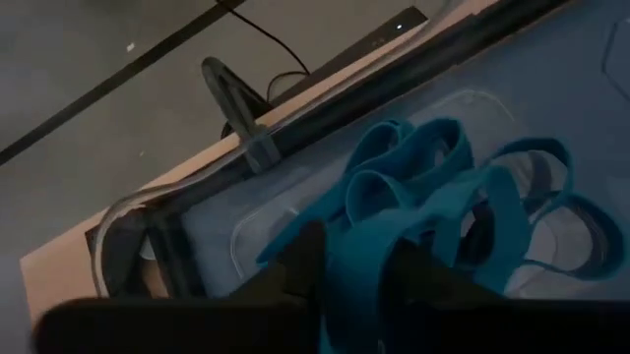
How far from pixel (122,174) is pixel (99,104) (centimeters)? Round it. 39 cm
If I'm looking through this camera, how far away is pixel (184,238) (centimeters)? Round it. 26 cm
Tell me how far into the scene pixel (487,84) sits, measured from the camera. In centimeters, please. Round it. 22 cm
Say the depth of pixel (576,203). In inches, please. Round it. 8 in
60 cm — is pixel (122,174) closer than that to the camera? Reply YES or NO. NO
